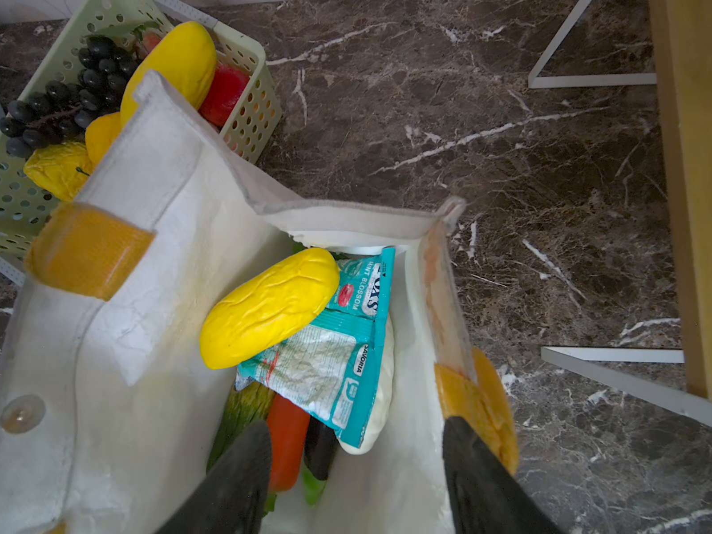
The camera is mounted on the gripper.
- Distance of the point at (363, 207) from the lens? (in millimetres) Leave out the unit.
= 114
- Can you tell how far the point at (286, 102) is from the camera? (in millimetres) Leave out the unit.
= 367
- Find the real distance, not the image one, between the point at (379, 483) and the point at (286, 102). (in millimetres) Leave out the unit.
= 384
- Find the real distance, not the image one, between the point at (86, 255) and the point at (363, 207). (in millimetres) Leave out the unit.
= 130
